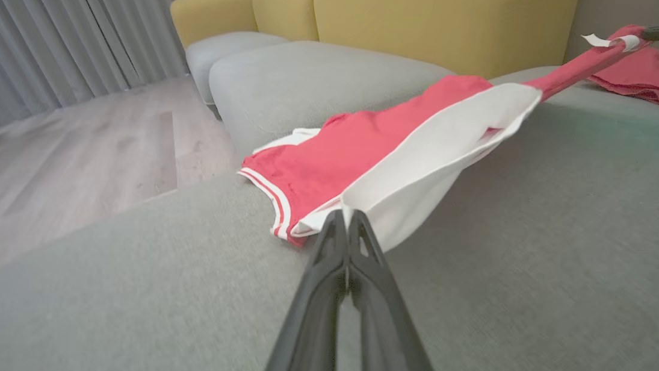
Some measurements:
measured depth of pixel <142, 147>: 158.5 centimetres
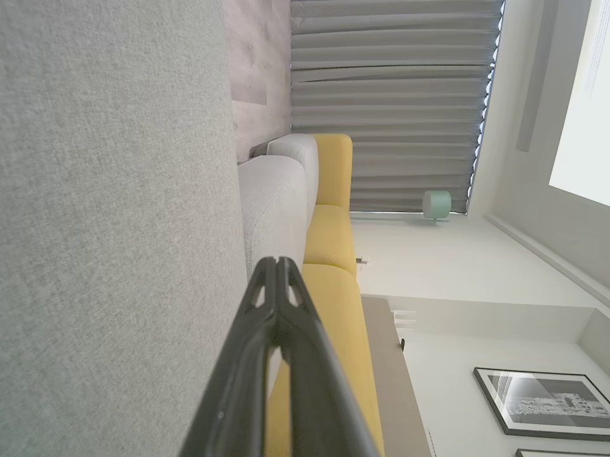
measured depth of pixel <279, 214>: 84.5 centimetres
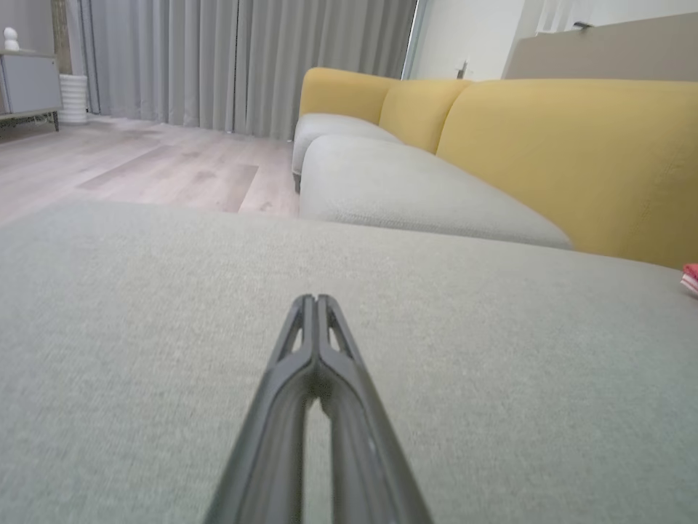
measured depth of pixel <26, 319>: 21.1 centimetres
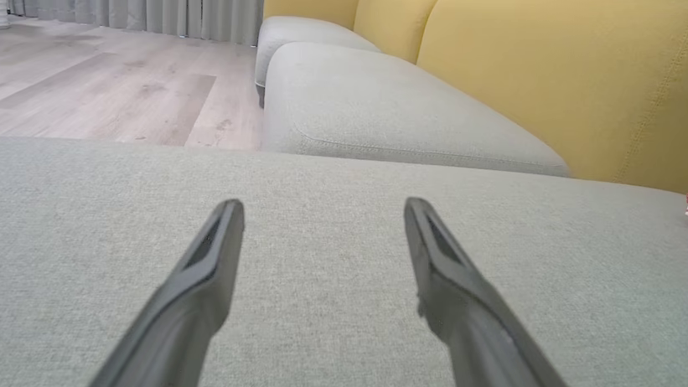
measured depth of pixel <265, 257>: 27.7 centimetres
